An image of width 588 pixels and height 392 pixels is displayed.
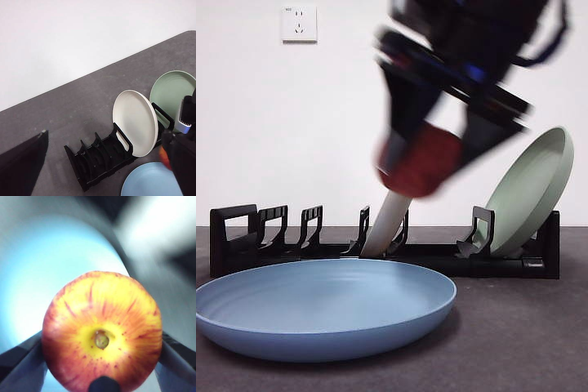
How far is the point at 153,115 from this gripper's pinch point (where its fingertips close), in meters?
0.37

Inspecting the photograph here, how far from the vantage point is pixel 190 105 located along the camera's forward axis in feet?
1.11

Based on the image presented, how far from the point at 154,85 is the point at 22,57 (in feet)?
1.73

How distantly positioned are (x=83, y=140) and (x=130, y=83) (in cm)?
34.8

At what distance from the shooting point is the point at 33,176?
11.0cm

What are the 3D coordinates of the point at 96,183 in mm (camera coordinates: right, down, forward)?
(-4, 245, 536)

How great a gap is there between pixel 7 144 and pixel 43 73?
1.071ft

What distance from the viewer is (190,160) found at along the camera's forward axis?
0.314ft

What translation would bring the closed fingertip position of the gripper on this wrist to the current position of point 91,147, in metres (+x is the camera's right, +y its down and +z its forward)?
(-0.027, 0.137, 0.475)

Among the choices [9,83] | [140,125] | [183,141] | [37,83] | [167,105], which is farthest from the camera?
[37,83]

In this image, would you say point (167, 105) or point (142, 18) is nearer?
point (167, 105)

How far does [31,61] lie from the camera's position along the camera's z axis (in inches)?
30.79

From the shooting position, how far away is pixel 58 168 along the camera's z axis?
1.962 ft

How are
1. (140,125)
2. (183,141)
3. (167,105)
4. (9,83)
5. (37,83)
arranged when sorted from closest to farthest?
(183,141)
(140,125)
(167,105)
(9,83)
(37,83)

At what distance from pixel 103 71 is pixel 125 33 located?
0.21 meters

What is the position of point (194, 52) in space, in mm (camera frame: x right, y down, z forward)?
(492, -232, 931)

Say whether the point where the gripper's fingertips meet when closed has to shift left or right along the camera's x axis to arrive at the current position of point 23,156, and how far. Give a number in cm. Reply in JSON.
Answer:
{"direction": "left", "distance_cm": 4.4}

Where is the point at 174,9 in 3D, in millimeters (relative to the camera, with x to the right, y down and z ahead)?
(406, -464, 967)

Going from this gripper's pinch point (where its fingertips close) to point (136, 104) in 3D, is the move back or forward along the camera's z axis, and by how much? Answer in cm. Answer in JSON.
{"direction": "forward", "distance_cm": 42.2}

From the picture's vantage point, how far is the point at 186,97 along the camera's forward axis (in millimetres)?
358

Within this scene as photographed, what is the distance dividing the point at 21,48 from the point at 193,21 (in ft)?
3.14

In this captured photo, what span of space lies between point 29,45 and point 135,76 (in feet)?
1.56

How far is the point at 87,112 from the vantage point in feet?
2.48

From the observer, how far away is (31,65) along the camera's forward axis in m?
0.79

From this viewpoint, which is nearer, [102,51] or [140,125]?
[140,125]

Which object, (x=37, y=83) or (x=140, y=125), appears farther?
(x=37, y=83)

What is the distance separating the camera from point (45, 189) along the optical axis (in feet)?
1.82
